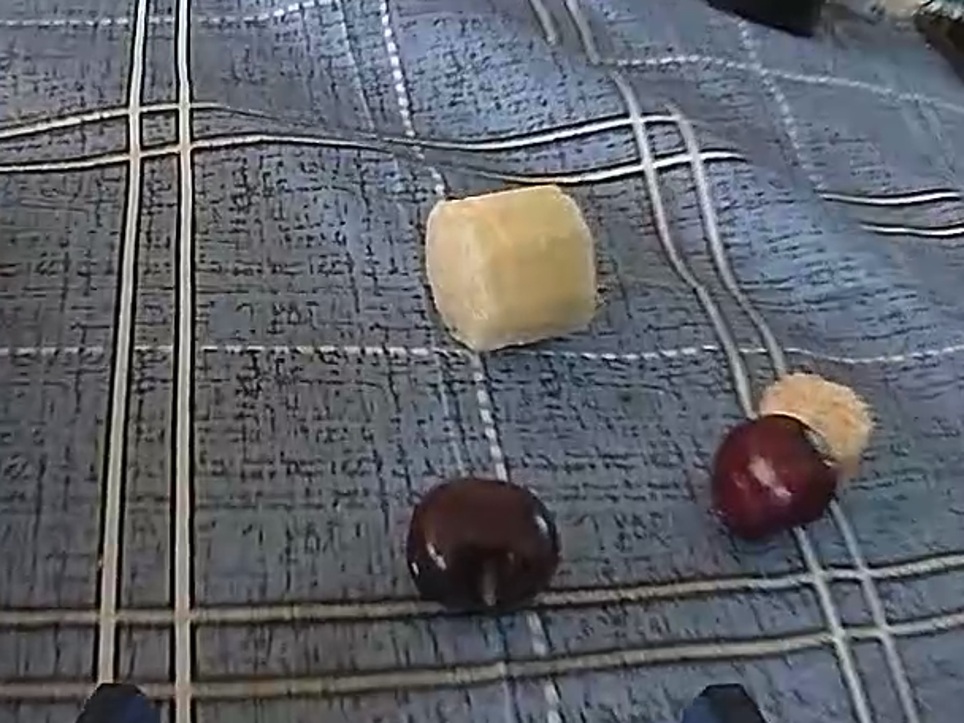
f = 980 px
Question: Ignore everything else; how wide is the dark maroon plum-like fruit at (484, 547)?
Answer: Around 2.9 cm.

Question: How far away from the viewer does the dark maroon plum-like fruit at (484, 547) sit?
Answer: Around 18.2 cm.

